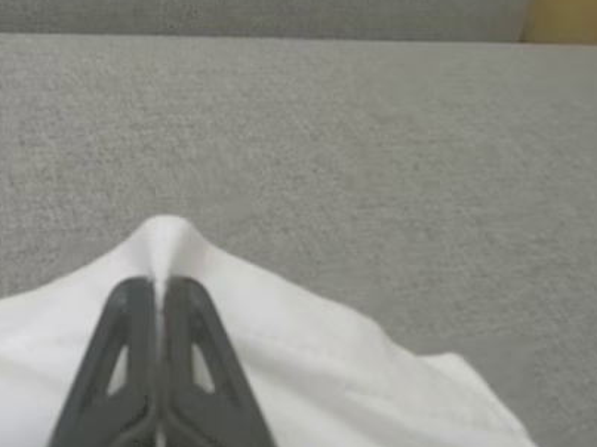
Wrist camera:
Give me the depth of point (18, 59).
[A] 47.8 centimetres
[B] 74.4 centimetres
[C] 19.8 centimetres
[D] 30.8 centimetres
C
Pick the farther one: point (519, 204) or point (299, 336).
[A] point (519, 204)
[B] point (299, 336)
A
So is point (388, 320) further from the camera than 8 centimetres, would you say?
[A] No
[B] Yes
B
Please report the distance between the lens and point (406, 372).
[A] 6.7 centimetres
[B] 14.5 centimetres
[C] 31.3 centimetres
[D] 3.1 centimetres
B
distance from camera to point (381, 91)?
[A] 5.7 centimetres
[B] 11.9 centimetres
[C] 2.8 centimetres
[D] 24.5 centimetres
D
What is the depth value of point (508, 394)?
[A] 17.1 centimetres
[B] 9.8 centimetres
A
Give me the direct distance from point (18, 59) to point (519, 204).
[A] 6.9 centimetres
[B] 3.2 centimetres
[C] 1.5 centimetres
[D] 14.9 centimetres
D
